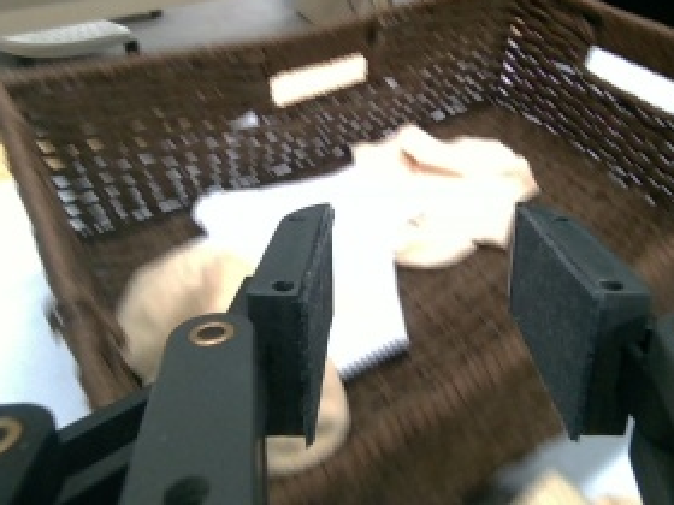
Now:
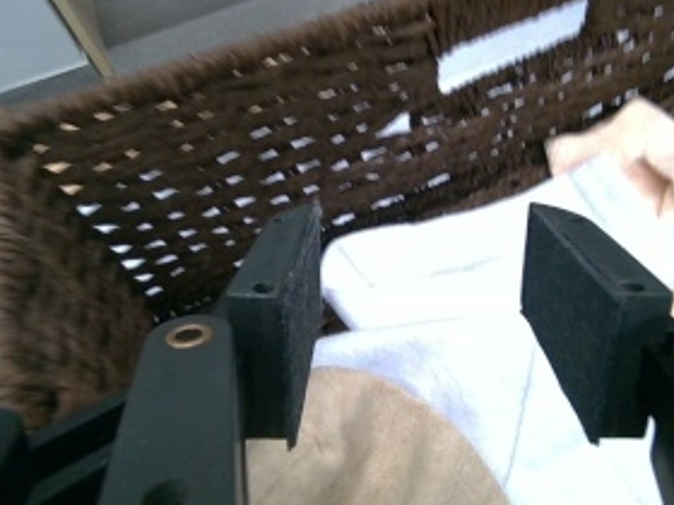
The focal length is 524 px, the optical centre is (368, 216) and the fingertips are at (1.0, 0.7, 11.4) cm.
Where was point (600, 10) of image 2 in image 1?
[373, 64]
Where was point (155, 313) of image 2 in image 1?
[84, 242]
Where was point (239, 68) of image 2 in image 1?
[150, 69]
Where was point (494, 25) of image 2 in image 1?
[303, 63]
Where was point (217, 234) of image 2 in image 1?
[126, 182]
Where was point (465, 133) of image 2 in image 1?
[294, 132]
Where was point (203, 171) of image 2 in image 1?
[122, 134]
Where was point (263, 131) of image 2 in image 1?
[162, 111]
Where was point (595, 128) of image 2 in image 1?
[383, 140]
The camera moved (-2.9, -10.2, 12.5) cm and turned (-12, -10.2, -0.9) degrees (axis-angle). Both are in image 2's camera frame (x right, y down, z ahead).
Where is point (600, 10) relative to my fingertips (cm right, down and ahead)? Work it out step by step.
In image 1: (373, 64)
Lens distortion: small
Without the rotation = (373, 64) rotated by (12, 10.2, 0.9) degrees = (476, -68)
Parallax in x = 476 - 600 = -124 px
Pixels from centre = 476 - 368 = 108 px
Depth = (focal length × move right - pixels from centre × move ahead) / parallax = (524 × (-2.9) - 108 × 12.5) / (-124) = (-1519.6 - 1350) / (-124) = -2869.6 / (-124) = 23.1 cm
Right of the camera = (x - centre x) × depth / focal length = (600 - 368) × 23.1 / 524 = 10.2 cm
Down from the camera = (y - centre y) × depth / focal length = (10 - 216) × 23.1 / 524 = -9.1 cm
Offset = (right, down, depth) - fingertips = (10.2, -9.1, 23.1) - (1.0, 0.7, 11.4) = (9.2, -9.8, 11.7) cm
Between the fingers? no
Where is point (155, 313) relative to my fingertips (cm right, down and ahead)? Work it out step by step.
In image 1: (84, 242)
Lens distortion: small
Without the rotation = (84, 242) rotated by (12, 10.2, 0.9) degrees = (193, 130)
Parallax in y = 130 - 313 = -183 px
Pixels from centre = 130 - 216 = -86 px
Depth = (focal length × move down - pixels from centre × move ahead) / parallax = (524 × (-10.2) - (-86) × 12.5) / (-183) = (-5344.8 - (-1075)) / (-183) = -4269.8 / (-183) = 23.3 cm
Right of the camera = (x - centre x) × depth / focal length = (155 - 368) × 23.3 / 524 = -9.5 cm
Down from the camera = (y - centre y) × depth / focal length = (313 - 216) × 23.3 / 524 = 4.3 cm
Offset = (right, down, depth) - fingertips = (-9.5, 4.3, 23.3) - (1.0, 0.7, 11.4) = (-10.5, 3.6, 11.9) cm
Between the fingers? no
